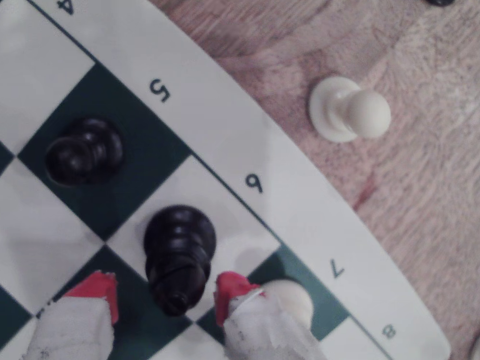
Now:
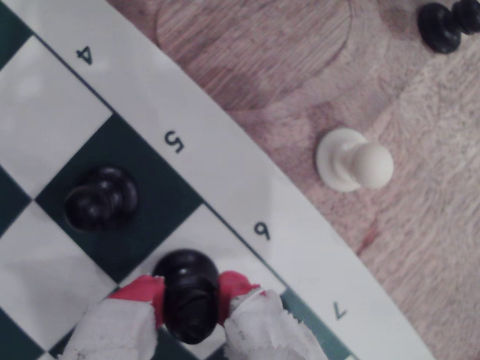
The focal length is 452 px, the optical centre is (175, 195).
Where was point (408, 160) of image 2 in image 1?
[405, 112]
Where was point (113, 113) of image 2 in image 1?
[96, 63]
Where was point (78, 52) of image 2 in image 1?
[59, 3]
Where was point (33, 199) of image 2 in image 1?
[15, 156]
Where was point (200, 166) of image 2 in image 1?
[187, 115]
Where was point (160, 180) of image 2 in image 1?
[146, 131]
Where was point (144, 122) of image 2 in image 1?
[128, 72]
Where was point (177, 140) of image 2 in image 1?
[163, 89]
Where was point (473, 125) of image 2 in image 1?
[471, 80]
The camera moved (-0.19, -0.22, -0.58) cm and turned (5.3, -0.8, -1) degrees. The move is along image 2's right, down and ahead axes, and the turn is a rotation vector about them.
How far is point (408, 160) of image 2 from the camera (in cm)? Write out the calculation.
Same point in image 1: (405, 112)
Lens distortion: too large to triangulate
Estimated depth ≈ 12.6 cm
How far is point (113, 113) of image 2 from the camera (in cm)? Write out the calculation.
Same point in image 1: (96, 63)
Lens distortion: too large to triangulate
Estimated depth ≈ 12.9 cm
